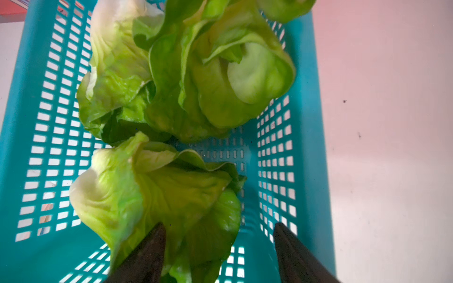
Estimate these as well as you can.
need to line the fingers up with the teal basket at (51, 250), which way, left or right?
Left, judging by the image.
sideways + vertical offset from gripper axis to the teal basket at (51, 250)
Shift 17.4 cm to the left and 7.9 cm down.
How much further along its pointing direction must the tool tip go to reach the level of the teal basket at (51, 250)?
Approx. 3.5 cm.
